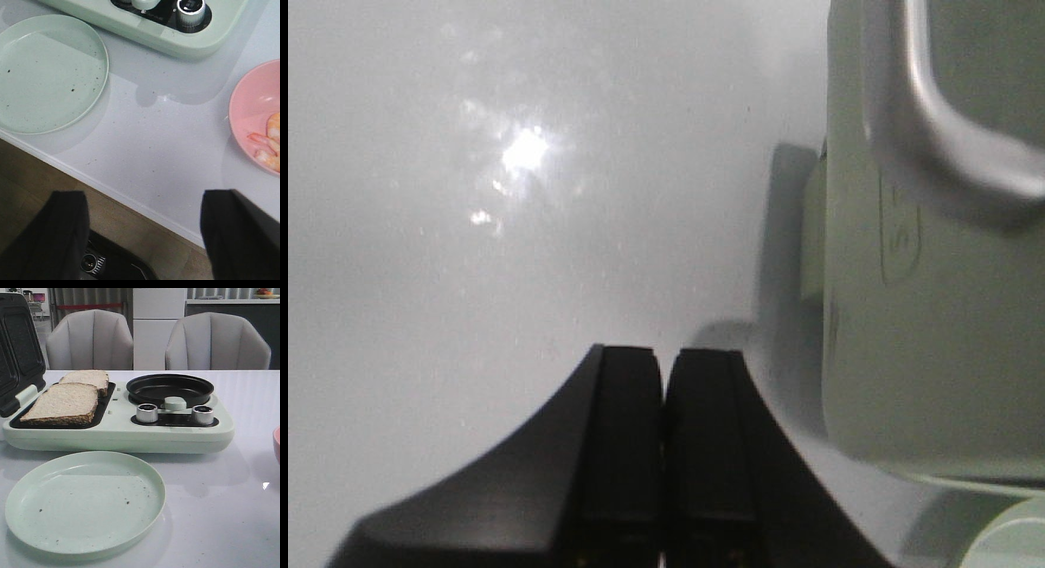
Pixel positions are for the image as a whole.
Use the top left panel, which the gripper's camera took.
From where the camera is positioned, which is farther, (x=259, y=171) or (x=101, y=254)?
(x=101, y=254)

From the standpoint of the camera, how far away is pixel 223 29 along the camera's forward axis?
1.103 feet

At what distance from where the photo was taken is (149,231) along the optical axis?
1061mm

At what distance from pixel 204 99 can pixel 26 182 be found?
0.990 metres

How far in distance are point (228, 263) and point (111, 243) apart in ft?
3.333

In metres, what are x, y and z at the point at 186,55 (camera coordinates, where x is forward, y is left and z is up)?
(0.350, -0.056, 0.102)

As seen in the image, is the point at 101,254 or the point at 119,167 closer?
the point at 119,167

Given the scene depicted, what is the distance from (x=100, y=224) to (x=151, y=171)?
2.624 feet

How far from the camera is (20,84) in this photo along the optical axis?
40.4cm

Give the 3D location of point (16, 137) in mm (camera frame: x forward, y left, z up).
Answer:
(380, 160, 4)

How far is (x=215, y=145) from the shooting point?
35.4 cm

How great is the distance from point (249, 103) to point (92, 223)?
0.883m

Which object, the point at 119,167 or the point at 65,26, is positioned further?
the point at 65,26

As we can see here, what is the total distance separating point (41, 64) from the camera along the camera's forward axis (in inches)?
16.18

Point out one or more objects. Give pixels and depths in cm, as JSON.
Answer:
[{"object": "orange-pink shrimp", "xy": [274, 159], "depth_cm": 31.9}]

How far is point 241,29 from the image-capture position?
404mm

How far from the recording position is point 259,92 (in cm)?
33.8

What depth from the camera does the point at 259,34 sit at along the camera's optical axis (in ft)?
1.310
